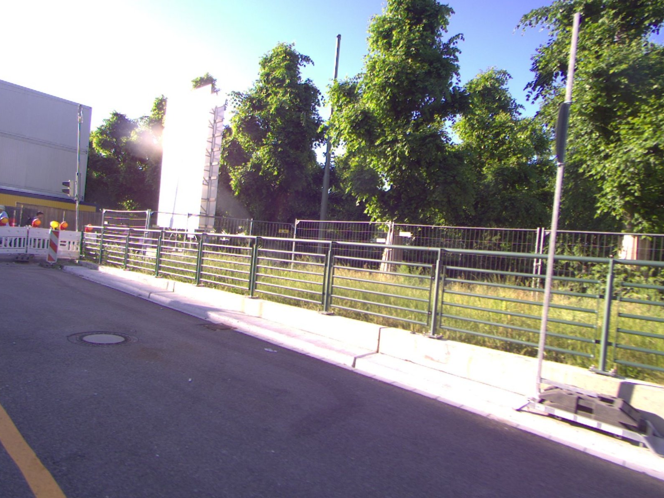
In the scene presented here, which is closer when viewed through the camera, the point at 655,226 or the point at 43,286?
the point at 43,286

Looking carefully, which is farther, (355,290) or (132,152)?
(132,152)

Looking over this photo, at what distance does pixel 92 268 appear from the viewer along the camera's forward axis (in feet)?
44.0

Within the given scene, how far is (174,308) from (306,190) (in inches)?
460

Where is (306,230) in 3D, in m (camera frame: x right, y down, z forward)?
(-2.42, -1.63, 38.56)

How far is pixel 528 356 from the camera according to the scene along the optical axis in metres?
5.52

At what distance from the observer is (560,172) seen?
4404mm

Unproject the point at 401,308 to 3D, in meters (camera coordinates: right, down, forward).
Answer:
(1.03, 0.86, 6.12)

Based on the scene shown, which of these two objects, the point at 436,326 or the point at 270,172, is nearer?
the point at 436,326

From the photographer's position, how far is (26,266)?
534 inches

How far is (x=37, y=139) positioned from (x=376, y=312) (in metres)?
25.8

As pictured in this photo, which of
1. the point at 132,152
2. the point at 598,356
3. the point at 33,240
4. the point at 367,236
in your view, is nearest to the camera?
the point at 598,356

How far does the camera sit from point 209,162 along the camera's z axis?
14929mm

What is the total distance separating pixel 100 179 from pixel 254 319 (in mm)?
31289

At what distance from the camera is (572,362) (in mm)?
5222

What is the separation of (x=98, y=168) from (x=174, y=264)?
80.1 feet

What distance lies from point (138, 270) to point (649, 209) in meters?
14.1

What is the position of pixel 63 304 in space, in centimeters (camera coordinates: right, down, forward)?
(-508, 101, 760)

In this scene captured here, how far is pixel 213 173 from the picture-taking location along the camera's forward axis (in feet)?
48.5

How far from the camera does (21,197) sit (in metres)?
21.3

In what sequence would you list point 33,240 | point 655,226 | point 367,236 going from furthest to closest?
point 367,236
point 33,240
point 655,226

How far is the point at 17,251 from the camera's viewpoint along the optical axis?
14.2 metres

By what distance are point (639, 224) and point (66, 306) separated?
13078mm
